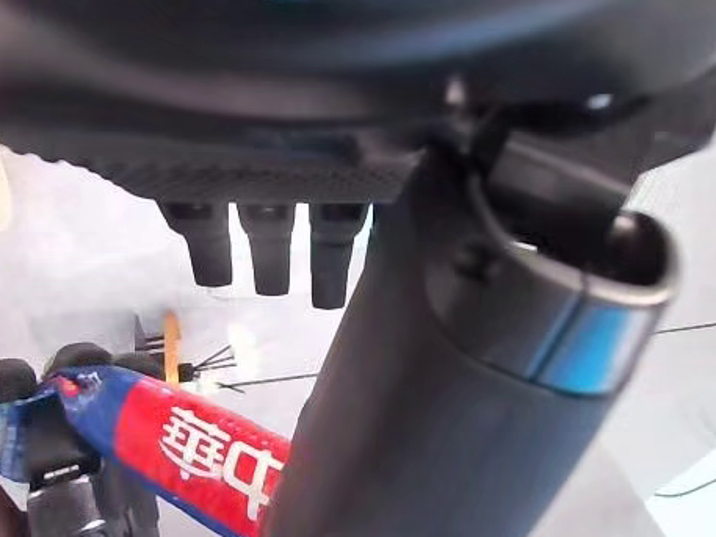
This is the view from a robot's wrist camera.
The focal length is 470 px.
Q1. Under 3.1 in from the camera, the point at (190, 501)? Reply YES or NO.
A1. NO.

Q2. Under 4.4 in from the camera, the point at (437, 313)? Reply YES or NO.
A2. YES.

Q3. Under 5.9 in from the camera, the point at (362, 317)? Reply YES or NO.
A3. YES.

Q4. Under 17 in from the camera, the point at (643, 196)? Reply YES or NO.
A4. NO.

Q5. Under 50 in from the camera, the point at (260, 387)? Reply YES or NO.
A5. YES.

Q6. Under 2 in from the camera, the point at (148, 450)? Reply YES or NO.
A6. NO.

